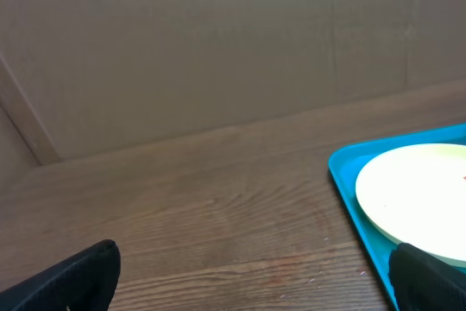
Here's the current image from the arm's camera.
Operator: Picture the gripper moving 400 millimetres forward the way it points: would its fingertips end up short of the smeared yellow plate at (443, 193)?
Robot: No
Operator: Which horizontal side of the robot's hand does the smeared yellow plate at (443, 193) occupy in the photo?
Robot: right
